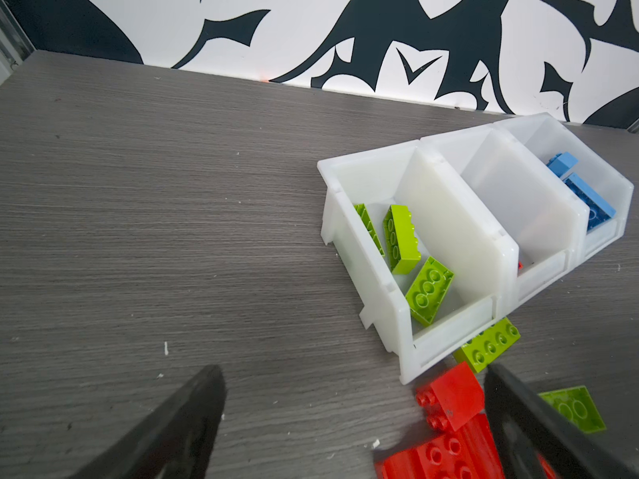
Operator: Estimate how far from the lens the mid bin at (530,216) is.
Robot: 29.1 cm.
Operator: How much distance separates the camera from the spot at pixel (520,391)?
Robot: 7.3 cm.
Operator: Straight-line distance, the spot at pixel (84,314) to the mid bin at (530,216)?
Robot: 44.6 cm.
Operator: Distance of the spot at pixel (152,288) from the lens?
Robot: 25.5 cm.
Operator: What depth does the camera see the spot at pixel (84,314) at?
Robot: 24.1 cm.
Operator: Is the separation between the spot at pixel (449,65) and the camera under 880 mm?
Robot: Yes.
